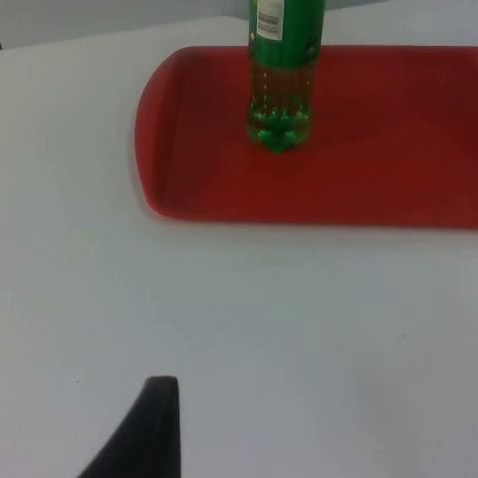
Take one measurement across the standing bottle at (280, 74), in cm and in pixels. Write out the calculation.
Physical size ≈ 5.5 cm
Edge pixels: (250, 74), (314, 76)
Size in the image = √((314 − 250)² + (76 − 74)²) = 64 px
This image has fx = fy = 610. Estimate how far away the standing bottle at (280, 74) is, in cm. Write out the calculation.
Depth = focal length × physical size ÷ size in the image = 610 × 5.5 ÷ 64 = 52.4 cm
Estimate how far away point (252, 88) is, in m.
0.549
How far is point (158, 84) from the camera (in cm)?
61.7
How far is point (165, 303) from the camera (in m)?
0.476
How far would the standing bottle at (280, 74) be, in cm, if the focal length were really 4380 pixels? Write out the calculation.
Depth = focal length × physical size ÷ size in the image = 4380 × 5.5 ÷ 64 = 376.4 cm
